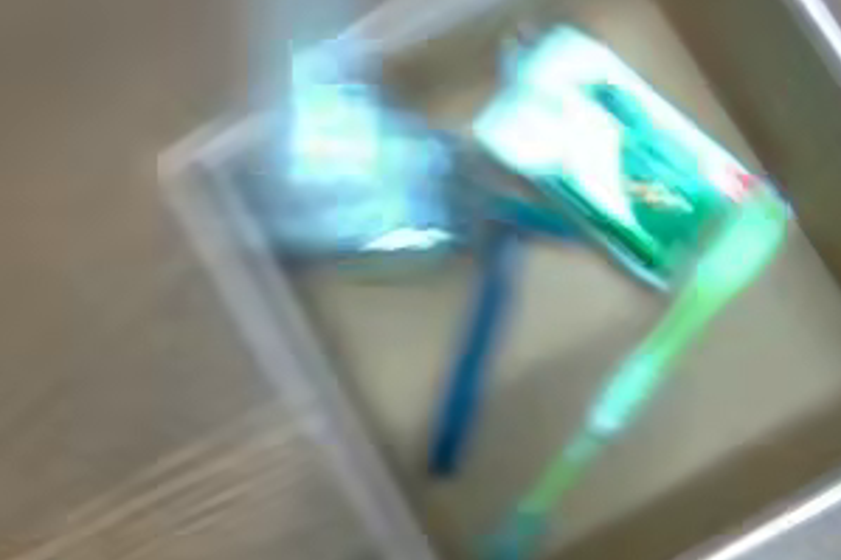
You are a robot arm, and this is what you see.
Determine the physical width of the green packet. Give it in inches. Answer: Around 2.1in
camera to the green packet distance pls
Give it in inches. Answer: Around 13.5in
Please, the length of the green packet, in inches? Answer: Around 3.9in
